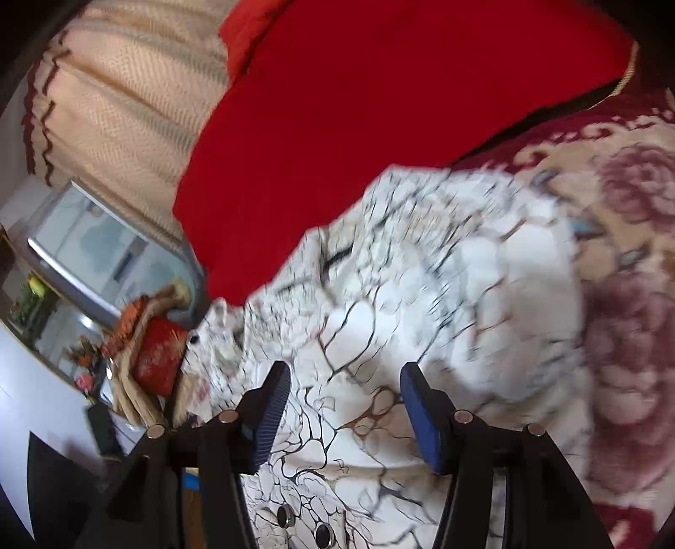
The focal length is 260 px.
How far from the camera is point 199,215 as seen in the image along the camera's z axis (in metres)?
0.766

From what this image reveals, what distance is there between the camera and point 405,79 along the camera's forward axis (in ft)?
0.912

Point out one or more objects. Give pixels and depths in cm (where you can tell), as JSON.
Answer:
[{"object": "rug", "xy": [625, 296]}, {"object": "beige curtain", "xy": [127, 106]}, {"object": "red cushion", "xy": [158, 359], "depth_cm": 82.5}]

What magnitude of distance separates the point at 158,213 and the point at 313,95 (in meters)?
1.222

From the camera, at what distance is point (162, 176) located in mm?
935

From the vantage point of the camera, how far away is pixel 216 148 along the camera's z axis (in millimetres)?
576

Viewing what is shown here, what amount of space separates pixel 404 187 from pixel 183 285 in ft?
3.772

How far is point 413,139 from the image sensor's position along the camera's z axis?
322 millimetres

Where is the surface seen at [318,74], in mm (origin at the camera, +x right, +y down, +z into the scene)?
(-39, -405, 343)

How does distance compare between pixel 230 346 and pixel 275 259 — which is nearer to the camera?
pixel 230 346

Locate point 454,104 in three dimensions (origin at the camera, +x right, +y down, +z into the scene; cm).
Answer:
(16.0, -26.6, 26.2)

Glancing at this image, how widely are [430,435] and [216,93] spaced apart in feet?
3.491

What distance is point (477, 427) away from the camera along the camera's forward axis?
6.9 centimetres

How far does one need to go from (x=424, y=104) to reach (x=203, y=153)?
2.130 ft

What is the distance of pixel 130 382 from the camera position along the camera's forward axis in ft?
2.224

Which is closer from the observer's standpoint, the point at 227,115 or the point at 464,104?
the point at 464,104

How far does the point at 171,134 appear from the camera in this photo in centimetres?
76.3

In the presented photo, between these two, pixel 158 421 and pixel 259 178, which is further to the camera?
pixel 158 421
